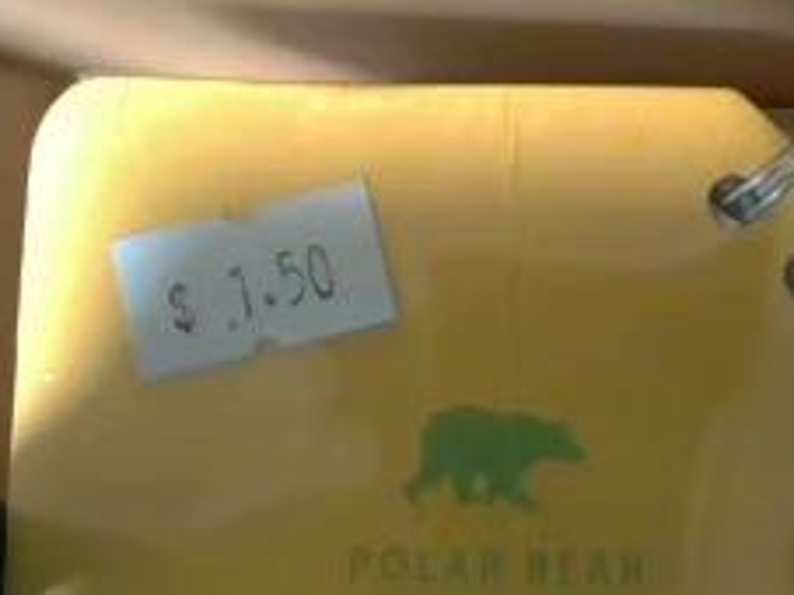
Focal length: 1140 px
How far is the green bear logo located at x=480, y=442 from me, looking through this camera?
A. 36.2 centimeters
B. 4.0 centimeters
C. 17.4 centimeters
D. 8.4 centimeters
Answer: D
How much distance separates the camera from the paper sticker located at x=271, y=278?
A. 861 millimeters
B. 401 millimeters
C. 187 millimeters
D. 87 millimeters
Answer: D
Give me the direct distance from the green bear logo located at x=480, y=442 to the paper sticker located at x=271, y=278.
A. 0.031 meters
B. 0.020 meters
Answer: B
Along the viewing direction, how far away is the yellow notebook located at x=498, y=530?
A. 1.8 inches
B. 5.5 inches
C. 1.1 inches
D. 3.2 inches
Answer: D
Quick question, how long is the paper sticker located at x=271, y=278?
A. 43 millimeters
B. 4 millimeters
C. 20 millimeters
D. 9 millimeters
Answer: C
